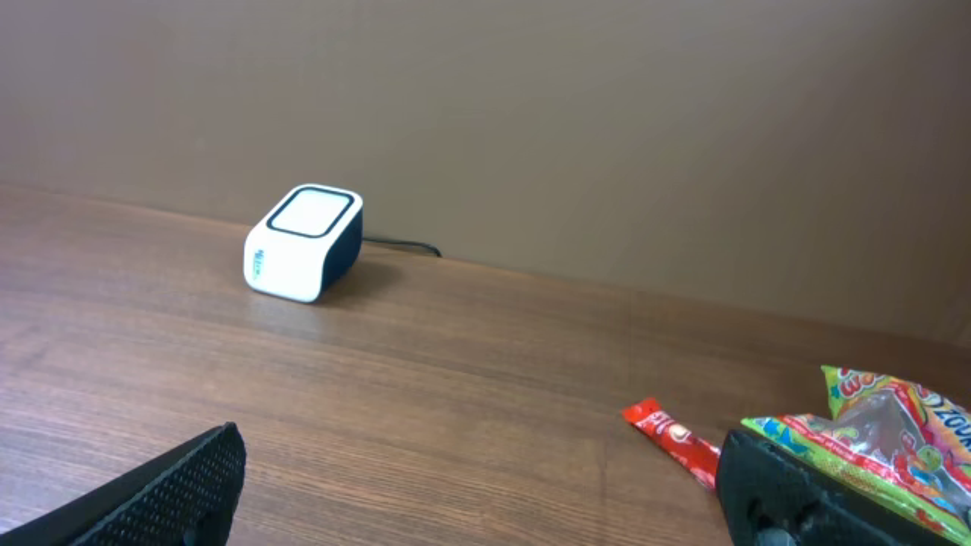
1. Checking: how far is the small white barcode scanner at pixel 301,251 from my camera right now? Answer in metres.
Roughly 0.478 metres.
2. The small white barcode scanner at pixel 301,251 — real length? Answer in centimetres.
Roughly 14.4 centimetres.
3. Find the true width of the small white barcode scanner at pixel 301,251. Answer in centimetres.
Roughly 10.0 centimetres.
